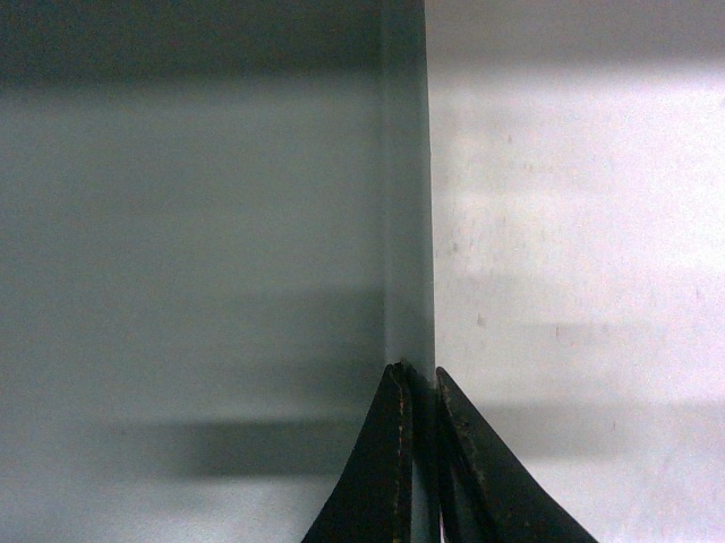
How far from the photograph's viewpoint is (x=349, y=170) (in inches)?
4.58

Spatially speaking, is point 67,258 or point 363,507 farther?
point 67,258

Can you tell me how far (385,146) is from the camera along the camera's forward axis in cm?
11.8

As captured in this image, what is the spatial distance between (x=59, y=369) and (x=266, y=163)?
2.82 inches

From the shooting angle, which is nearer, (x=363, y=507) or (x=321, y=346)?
(x=363, y=507)

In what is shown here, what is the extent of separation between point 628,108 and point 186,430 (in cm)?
14.5

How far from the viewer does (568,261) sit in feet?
0.381

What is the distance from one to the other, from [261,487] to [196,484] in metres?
0.015

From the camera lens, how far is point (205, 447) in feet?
0.341

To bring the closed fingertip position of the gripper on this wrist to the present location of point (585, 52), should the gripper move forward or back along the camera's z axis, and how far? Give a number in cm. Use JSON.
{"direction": "forward", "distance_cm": 3.1}

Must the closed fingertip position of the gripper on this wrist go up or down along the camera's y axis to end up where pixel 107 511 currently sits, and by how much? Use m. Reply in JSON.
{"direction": "down", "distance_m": 0.030}

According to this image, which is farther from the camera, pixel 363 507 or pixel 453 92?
pixel 453 92

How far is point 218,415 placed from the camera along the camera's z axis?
0.105 metres

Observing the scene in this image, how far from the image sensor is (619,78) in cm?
12.9

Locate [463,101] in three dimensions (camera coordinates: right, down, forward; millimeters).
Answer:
(25, -49, 124)

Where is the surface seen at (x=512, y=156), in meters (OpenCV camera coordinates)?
(0.038, -0.033, 0.122)

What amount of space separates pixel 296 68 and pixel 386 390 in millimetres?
90

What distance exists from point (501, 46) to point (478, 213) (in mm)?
53

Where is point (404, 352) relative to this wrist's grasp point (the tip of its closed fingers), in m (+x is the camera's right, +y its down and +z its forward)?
(-0.001, -0.006, 0.006)

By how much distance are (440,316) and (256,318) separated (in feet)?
0.146

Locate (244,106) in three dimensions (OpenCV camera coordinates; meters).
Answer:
(-0.034, -0.047, 0.121)

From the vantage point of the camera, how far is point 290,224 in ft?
0.374

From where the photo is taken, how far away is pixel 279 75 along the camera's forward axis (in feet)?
0.402

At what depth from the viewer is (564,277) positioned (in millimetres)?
115

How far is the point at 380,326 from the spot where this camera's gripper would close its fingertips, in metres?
0.015
